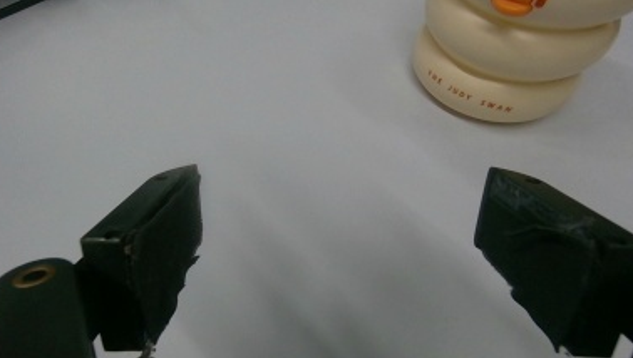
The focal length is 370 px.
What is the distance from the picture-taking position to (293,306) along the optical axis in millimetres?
164

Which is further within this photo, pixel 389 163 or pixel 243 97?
pixel 243 97

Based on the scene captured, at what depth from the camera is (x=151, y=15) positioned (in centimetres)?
29.1

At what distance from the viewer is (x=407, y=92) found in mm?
247

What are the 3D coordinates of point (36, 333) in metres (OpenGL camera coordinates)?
(-0.039, -0.021, -0.049)

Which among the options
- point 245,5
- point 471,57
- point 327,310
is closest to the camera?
point 327,310

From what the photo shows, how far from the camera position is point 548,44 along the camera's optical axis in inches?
7.08

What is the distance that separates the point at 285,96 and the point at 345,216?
97mm

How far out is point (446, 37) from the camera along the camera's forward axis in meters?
0.205

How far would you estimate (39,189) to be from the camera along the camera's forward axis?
19.3 centimetres

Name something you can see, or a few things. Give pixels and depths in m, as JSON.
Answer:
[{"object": "cream ringed holder", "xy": [518, 52], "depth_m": 0.185}]

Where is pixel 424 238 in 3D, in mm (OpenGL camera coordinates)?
(54, -30, -185)

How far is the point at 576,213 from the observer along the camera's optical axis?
0.072 meters

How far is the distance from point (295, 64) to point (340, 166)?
0.096 metres

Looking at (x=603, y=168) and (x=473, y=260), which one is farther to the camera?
(x=603, y=168)

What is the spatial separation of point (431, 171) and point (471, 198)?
0.084 ft

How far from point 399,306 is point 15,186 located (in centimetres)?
21.2

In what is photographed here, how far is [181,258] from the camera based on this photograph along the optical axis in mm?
82
